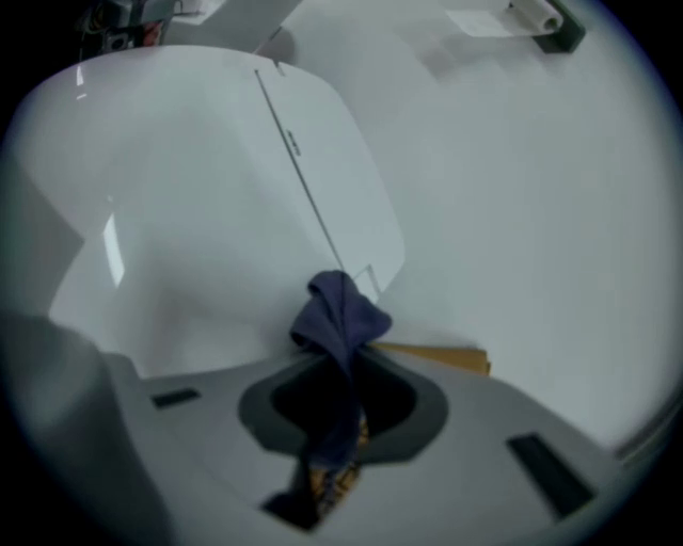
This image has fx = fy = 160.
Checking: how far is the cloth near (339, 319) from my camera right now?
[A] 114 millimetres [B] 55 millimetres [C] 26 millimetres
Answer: A
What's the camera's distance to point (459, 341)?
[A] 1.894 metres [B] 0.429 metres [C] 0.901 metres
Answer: B
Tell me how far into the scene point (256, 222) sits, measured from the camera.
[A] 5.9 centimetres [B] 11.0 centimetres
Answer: B
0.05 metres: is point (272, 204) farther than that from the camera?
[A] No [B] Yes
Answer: B
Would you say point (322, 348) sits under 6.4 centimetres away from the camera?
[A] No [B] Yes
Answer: A
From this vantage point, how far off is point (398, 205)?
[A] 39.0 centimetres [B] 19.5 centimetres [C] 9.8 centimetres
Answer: A
